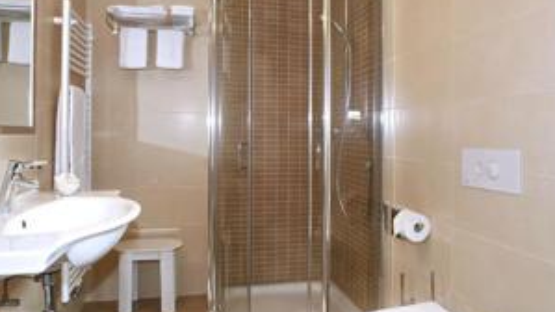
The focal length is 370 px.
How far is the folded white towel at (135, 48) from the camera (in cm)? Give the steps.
Opposite edges: (132, 27), (132, 69)
Real size ~ 27.7 cm
Apparent size = 69 - 27 = 42 px
Distance from the camera = focal length * real size / apparent size = 370 * 27.7 / 42 = 244.0 cm
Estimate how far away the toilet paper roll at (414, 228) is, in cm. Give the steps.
Opposite edges: (392, 225), (431, 225)
Real size ~ 17.6 cm
Apparent size = 431 - 392 = 39 px
Distance from the camera = focal length * real size / apparent size = 370 * 17.6 / 39 = 167.0 cm
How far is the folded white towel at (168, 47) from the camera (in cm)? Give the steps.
Opposite edges: (170, 29), (170, 69)
Real size ~ 26.7 cm
Apparent size = 69 - 29 = 40 px
Distance from the camera = focal length * real size / apparent size = 370 * 26.7 / 40 = 247.0 cm
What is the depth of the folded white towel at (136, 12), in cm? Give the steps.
Opposite edges: (106, 11), (165, 11)
Real size ~ 37.2 cm
Apparent size = 165 - 106 = 59 px
Distance from the camera = focal length * real size / apparent size = 370 * 37.2 / 59 = 233.3 cm
